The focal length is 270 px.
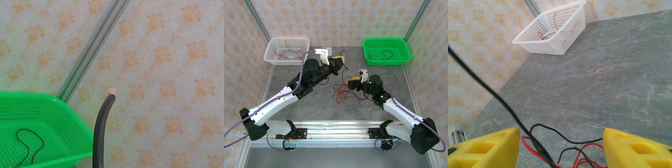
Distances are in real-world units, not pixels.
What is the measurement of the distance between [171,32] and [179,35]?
22 millimetres

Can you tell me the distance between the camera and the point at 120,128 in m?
0.785

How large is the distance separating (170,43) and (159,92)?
13.0 cm

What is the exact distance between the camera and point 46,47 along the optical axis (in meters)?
0.736

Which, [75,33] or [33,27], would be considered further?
[75,33]

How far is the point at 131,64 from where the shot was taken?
0.778m

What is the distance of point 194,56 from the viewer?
68.0cm

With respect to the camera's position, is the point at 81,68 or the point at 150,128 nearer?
the point at 150,128

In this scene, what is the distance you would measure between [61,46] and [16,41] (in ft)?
0.469

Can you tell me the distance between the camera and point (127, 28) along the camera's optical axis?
792mm

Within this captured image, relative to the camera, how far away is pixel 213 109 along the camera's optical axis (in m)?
0.646

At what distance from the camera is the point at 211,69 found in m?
0.656

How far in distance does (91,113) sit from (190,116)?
31.3cm

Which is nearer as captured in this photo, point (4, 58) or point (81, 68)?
point (4, 58)

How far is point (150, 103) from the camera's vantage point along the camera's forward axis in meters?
0.737

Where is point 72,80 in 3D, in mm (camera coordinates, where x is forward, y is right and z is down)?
(868, -128, -10)

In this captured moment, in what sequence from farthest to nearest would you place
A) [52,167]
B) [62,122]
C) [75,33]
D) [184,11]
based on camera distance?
[62,122] → [75,33] → [184,11] → [52,167]

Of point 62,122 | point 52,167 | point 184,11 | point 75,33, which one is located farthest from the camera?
point 62,122

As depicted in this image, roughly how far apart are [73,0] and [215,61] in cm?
38.2

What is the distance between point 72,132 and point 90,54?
0.808ft

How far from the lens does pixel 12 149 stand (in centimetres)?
68.8

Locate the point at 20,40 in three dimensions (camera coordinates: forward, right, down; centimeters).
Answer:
(66.6, -22.7, -10.8)

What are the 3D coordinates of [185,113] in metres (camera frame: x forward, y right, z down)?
(0.682, 0.185, 0.075)
